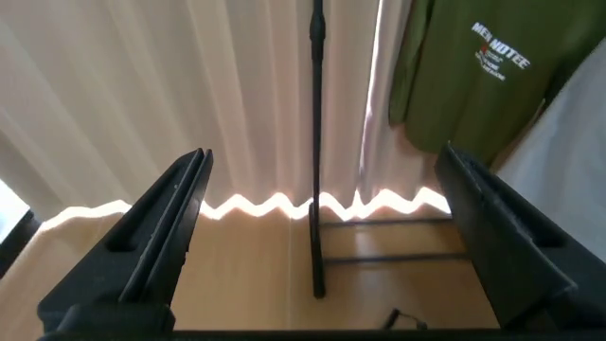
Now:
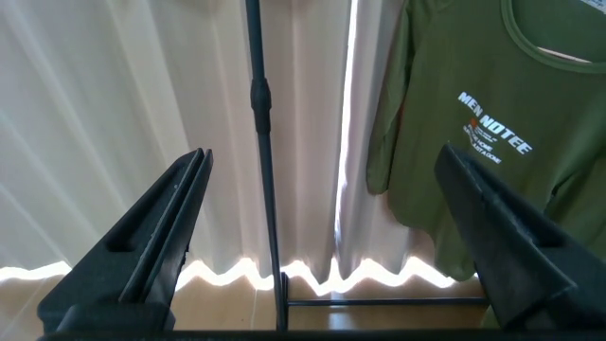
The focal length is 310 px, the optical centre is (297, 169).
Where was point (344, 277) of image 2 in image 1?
[365, 202]
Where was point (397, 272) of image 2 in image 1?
[410, 199]
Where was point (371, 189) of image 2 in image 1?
[392, 122]
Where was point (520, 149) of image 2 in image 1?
[521, 64]
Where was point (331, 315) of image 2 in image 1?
[355, 236]
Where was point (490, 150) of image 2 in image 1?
[497, 68]
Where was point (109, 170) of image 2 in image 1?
[170, 109]
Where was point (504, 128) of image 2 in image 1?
[509, 48]
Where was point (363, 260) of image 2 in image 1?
[381, 189]
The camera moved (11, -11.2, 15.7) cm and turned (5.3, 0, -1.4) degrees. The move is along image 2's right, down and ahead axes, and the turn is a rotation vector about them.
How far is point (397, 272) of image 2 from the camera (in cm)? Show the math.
Same point in image 1: (410, 199)
Lens distortion: small
Corrected for the turn = (410, 199) rotated by (-5.3, 0, 1.4) degrees = (410, 231)
Disparity in y = 231 − 272 = -41 px
Pixels from centre = 231 − 169 = 62 px
Depth = (focal length × move down − pixels from centre × move ahead) ÷ disparity = (310 × (-11.2) − 62 × 15.7) ÷ (-41) = (-3472 − 973.4) ÷ (-41) = -4445.4 ÷ (-41) = 108.4 cm
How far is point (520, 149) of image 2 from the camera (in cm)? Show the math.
Same point in image 1: (521, 64)
Lens distortion: small
Corrected for the turn = (521, 64) rotated by (-5.3, 0, 1.4) degrees = (517, 100)
Disparity in y = 100 − 149 = -49 px
Pixels from centre = 100 − 169 = -69 px
Depth = (focal length × move down − pixels from centre × move ahead) ÷ disparity = (310 × (-11.2) − (-69) × 15.7) ÷ (-49) = (-3472 − (-1083.3)) ÷ (-49) = -2388.7 ÷ (-49) = 48.7 cm
